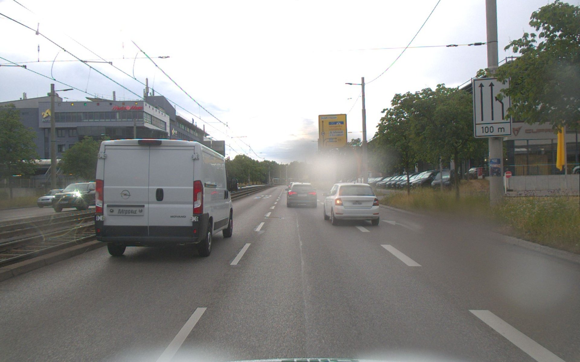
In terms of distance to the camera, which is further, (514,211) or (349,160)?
(349,160)

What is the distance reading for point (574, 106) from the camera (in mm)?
11107

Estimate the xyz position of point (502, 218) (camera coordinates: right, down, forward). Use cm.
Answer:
(613, 115, 1437)

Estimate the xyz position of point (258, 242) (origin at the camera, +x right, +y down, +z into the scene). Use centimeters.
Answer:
(-89, 150, 1182)

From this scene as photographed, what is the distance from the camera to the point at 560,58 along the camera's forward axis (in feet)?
37.4

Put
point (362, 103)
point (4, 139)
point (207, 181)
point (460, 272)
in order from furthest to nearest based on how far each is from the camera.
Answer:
point (362, 103) > point (4, 139) > point (207, 181) > point (460, 272)

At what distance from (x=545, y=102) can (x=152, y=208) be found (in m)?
9.64

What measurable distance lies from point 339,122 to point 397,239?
44.6 meters

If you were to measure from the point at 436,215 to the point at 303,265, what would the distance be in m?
11.7

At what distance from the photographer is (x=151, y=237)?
835 cm

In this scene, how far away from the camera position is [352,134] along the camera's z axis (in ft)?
186

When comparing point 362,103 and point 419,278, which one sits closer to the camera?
point 419,278

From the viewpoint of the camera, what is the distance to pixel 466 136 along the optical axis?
1960cm

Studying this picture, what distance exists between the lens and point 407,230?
15.3 metres

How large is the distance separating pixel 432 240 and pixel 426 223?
504 cm

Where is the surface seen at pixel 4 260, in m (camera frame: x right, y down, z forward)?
(-6.06, 1.65, 10.19)

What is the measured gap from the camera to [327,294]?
6.67 meters

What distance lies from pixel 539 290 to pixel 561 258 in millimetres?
3540

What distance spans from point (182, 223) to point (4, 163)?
42.0m

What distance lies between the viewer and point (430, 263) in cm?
914

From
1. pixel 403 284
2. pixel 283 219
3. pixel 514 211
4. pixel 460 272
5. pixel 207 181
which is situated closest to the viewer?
pixel 403 284

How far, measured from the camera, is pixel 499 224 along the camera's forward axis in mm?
14035

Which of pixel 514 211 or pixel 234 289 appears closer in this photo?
pixel 234 289
